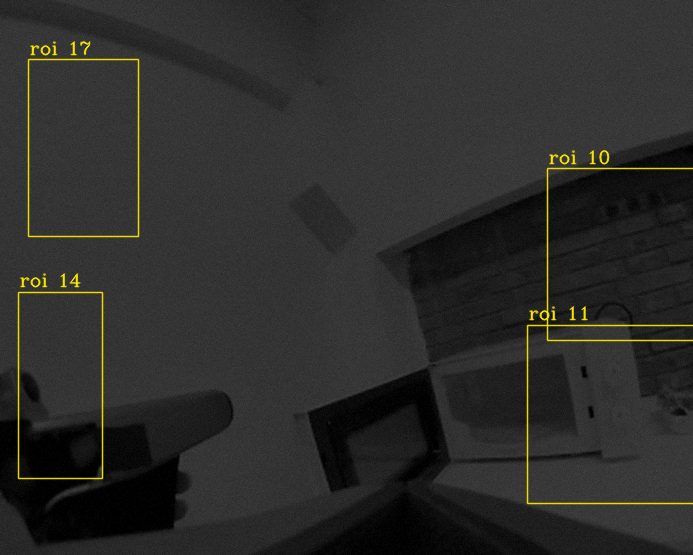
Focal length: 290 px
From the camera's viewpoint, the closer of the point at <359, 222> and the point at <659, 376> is the point at <659, 376>.
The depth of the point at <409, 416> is 21 in.
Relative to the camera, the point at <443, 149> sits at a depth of 34 in.
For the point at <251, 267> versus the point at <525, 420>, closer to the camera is the point at <525, 420>.
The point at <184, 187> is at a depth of 31 in.
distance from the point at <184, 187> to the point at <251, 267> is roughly 12 in
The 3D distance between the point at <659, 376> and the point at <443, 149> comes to 37 in.
